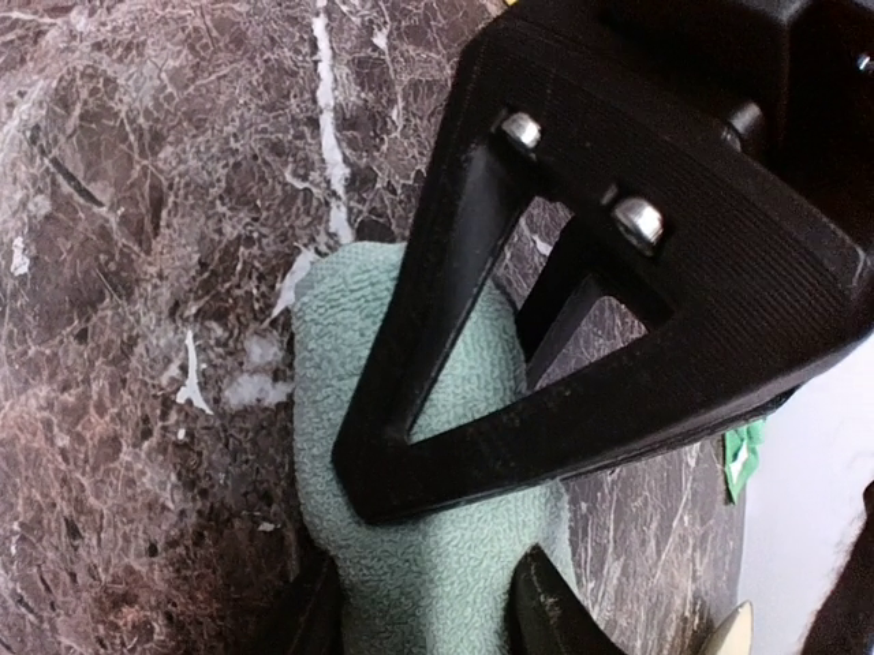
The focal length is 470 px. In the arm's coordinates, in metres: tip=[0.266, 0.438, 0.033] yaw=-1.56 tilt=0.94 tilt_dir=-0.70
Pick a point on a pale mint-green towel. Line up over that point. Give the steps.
Pale mint-green towel: at (426, 580)
Spot straight below the gripper: (425, 565)
Gap right in the image ≈ -0.014 m
Gap up in the image ≈ 0.004 m
Image right, in the arm's axes = (cos(yaw), sin(yaw)) = (cos(-1.56), sin(-1.56)) = (0.011, -1.000)
Image up, in the arm's axes = (-sin(yaw), cos(yaw)) = (1.000, 0.011)
Move = gap right × image right + gap up × image up = -0.014 × (0.011, -1.000) + 0.004 × (1.000, 0.011) = (0.004, 0.014) m
New position = tip + move = (0.266, 0.438) + (0.004, 0.014) = (0.270, 0.452) m
Length of the move = √(0.004² + 0.014²) = 0.015 m
Lined up to begin with (within 0.02 m)? 0.015 < 0.02, so yes
